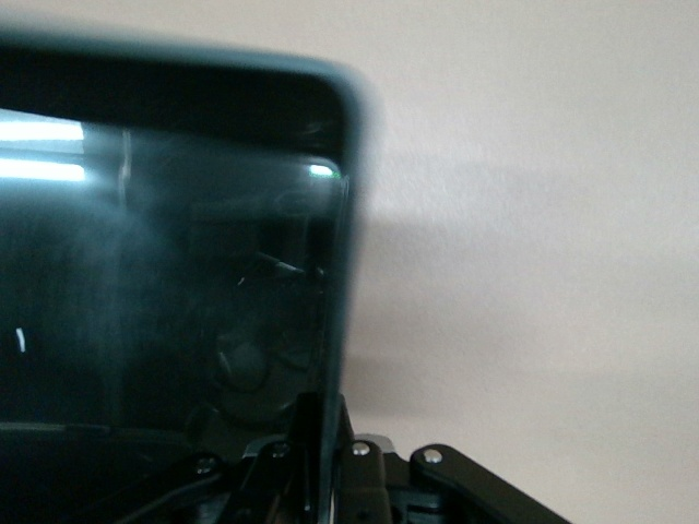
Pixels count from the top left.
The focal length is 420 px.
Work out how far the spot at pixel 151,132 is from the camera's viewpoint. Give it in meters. 0.193
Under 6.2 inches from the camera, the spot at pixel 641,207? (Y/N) N.
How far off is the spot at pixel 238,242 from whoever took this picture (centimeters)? 20.4
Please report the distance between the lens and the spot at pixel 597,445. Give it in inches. 8.7
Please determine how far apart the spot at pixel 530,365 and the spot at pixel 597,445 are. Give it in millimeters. 59
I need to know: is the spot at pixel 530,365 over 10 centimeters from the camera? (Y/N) Y.
